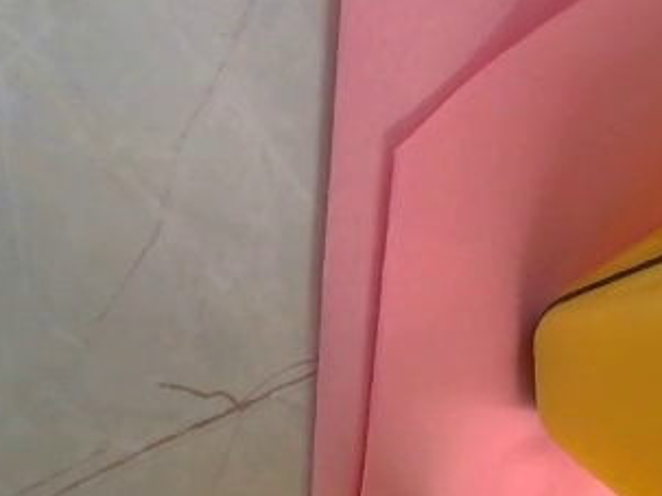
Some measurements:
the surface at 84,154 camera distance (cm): 7.1
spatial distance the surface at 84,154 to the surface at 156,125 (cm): 0.6
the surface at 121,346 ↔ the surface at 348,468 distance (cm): 2.6
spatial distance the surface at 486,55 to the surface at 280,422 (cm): 4.3
